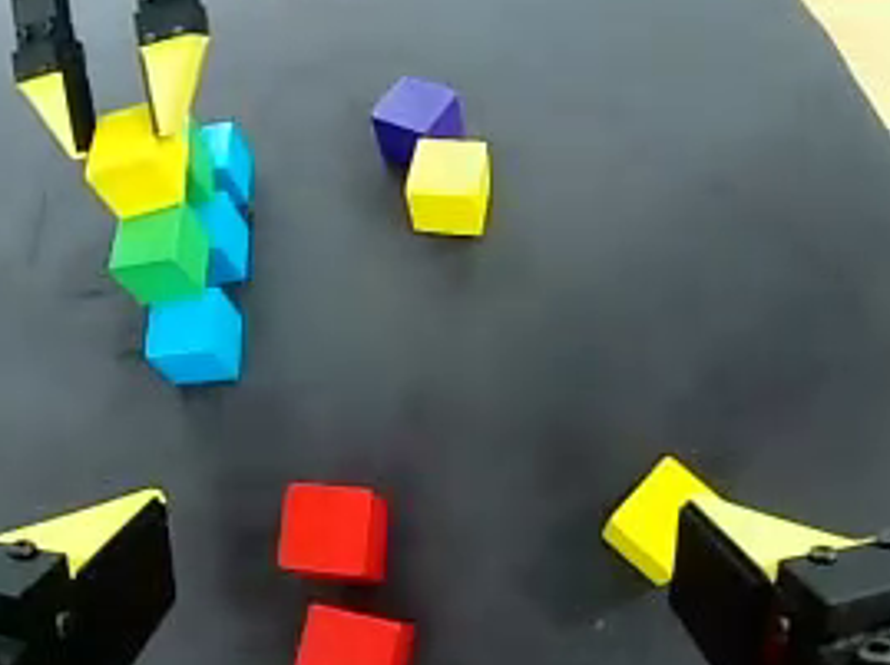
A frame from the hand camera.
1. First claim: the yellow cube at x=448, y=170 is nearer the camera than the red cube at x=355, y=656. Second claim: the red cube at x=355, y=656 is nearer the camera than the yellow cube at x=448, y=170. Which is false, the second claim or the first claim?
The first claim
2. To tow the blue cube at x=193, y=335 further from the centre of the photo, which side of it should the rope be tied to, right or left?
Left
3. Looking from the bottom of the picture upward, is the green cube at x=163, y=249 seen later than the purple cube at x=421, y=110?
No
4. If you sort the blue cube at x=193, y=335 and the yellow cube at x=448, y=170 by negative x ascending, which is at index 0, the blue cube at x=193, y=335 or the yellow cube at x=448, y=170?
The yellow cube
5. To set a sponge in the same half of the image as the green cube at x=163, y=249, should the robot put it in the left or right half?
Left
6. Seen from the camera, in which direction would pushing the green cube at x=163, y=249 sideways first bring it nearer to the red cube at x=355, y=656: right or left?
Right
